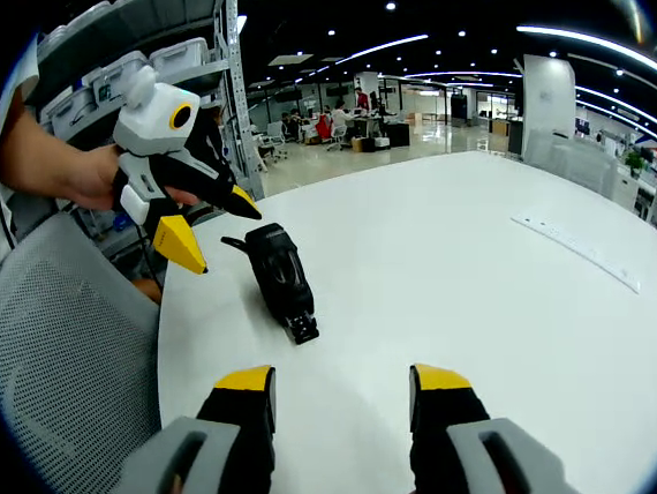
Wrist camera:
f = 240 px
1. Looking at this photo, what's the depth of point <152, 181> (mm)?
It's about 162 millimetres away.
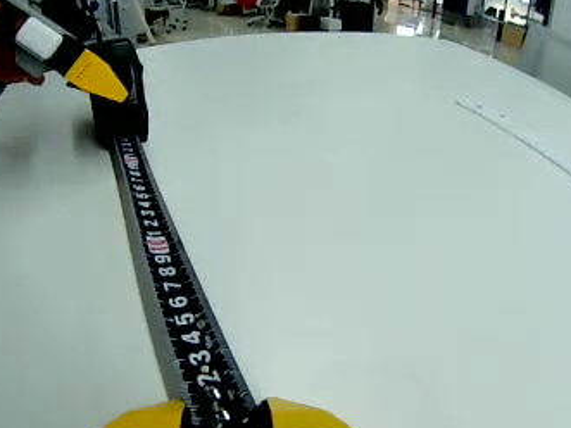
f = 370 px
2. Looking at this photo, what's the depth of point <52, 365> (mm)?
It's about 123 millimetres away.
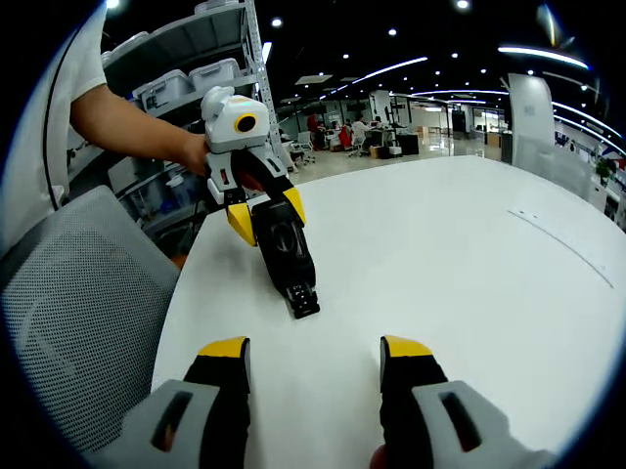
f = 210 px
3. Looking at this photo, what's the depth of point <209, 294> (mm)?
It's about 223 millimetres away.
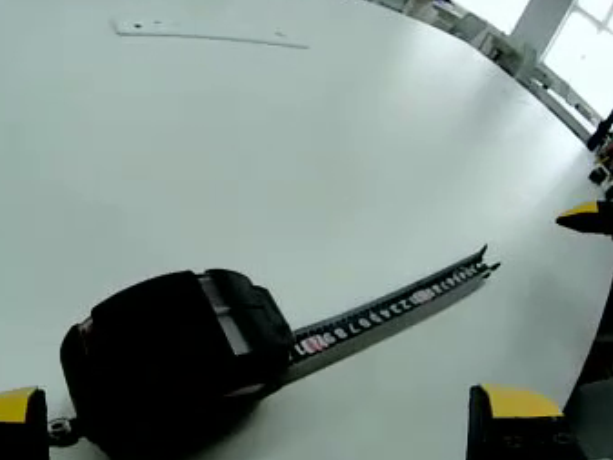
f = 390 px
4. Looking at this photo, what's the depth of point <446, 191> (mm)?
It's about 382 millimetres away.
